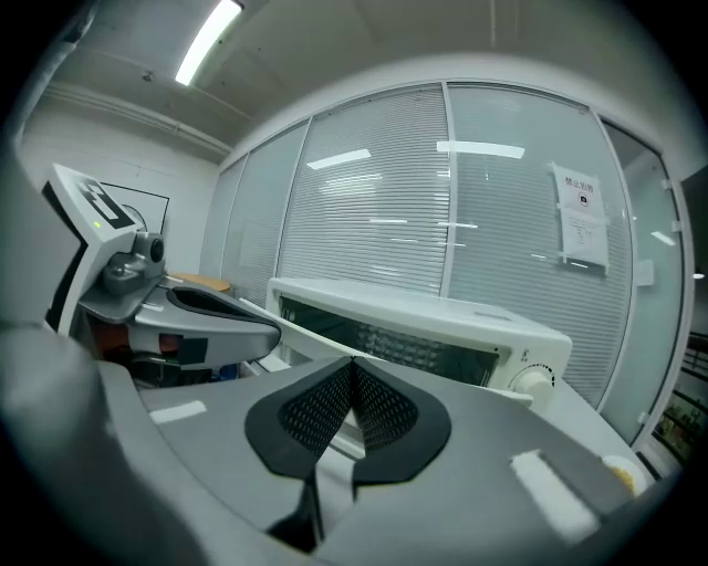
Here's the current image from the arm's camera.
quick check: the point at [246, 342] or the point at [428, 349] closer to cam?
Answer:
The point at [246, 342].
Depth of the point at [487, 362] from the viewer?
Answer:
143 millimeters.
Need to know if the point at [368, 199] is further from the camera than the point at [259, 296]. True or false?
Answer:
False.
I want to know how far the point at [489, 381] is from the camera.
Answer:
125 millimeters.
